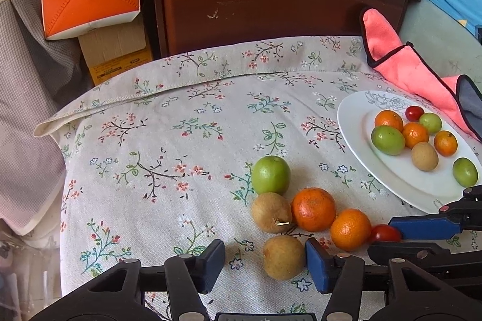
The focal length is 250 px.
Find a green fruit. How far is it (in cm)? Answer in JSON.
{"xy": [270, 175], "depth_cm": 18.5}
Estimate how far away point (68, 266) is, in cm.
15.0
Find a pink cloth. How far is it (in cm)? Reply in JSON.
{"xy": [418, 72], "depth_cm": 35.8}
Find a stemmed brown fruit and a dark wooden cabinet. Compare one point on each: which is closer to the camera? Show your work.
Stemmed brown fruit: pixel (271, 212), depth ~ 17.0 cm
Dark wooden cabinet: pixel (266, 5), depth ~ 29.7 cm
Comparison: 17.0 < 29.7
Closer: stemmed brown fruit
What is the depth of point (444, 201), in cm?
20.0
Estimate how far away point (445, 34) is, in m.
0.326
